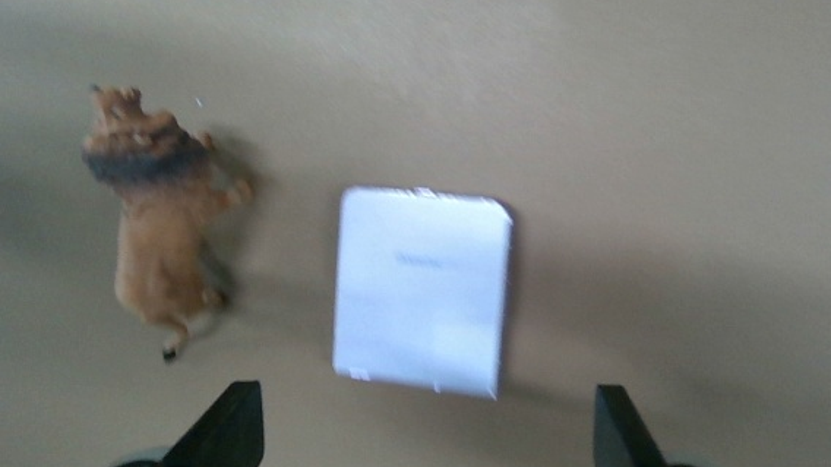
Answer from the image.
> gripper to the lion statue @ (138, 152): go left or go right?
left
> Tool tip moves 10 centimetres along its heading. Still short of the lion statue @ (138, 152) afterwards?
no
